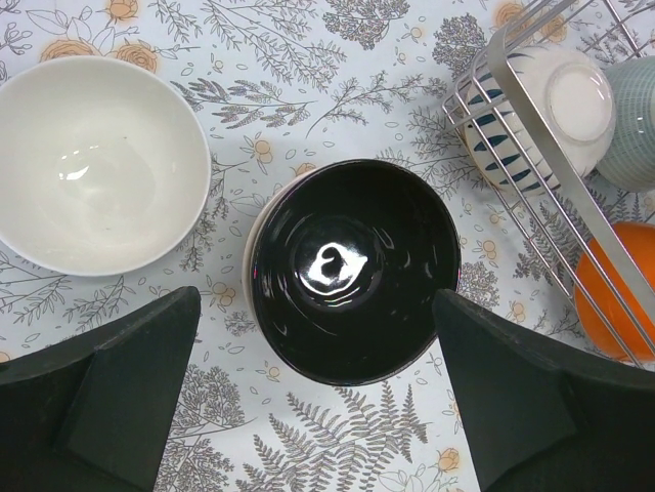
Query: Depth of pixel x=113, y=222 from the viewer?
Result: 25.8 cm
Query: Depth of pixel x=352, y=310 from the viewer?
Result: 24.0 cm
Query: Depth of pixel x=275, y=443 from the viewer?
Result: 28.8 cm
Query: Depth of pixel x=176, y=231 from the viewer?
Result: 23.0 cm
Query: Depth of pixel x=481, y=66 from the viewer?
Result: 28.1 cm
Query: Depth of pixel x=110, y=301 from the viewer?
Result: 26.7 cm
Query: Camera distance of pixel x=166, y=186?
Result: 25.8 cm
